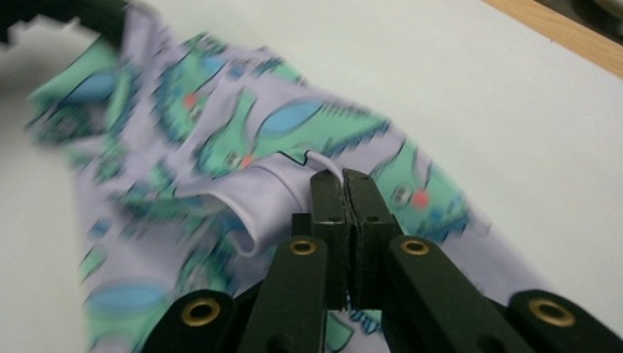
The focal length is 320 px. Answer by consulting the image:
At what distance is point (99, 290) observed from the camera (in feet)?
0.511

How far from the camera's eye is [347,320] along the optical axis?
0.136 meters

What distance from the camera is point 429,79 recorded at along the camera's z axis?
25.2 centimetres

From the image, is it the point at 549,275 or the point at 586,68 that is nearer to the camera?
the point at 549,275

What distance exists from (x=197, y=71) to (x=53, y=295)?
0.146 meters

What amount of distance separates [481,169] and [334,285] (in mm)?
169

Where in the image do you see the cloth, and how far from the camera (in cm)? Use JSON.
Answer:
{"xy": [184, 132], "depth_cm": 19.4}

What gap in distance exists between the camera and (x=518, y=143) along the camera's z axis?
8.69 inches

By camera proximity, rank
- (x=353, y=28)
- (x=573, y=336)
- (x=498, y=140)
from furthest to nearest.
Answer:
(x=353, y=28) → (x=498, y=140) → (x=573, y=336)

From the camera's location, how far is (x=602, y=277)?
172mm

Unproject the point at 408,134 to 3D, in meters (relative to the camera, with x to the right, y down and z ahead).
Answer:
(0.067, -0.029, 0.220)

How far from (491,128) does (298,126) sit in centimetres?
14.4

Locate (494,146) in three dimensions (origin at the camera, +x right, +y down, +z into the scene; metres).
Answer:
(0.127, -0.021, 0.218)

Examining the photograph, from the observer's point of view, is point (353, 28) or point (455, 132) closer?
point (455, 132)

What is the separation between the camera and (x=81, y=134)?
20.1 centimetres

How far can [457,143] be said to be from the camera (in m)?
0.218

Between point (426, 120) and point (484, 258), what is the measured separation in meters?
0.108

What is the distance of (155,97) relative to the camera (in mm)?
202
